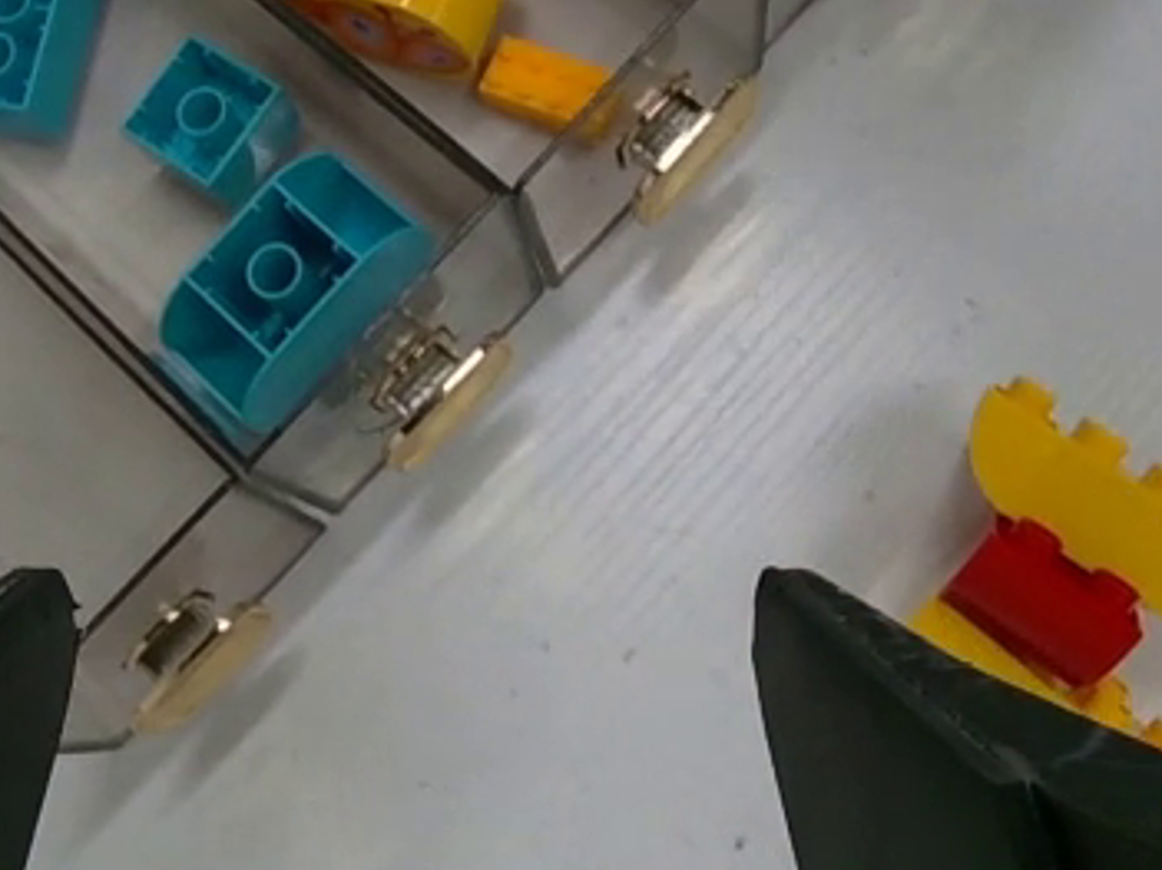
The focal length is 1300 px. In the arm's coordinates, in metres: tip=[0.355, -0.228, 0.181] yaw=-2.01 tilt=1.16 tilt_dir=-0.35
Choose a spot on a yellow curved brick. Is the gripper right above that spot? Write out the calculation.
Yellow curved brick: at (1140, 527)
Spot straight below the gripper: (578, 699)
Offset right in the picture ≈ 0.112 m
Offset up in the picture ≈ 0.025 m
Picture right, in the arm's axes = (cos(yaw), sin(yaw)) = (cos(-2.01), sin(-2.01)) = (-0.425, -0.905)
Picture up, in the arm's axes = (-sin(yaw), cos(yaw)) = (0.905, -0.425)
Move = offset right * picture right + offset up * picture up = 0.112 * (-0.425, -0.905) + 0.025 * (0.905, -0.425) = (-0.025, -0.112) m
Target = tip + move = (0.355, -0.228) + (-0.025, -0.112) = (0.330, -0.340) m
Length of the move = sqrt((-0.025)^2 + (-0.112)^2) = 0.115 m
Lined up (within 0.02 m)? 0.115 >= 0.02, so no
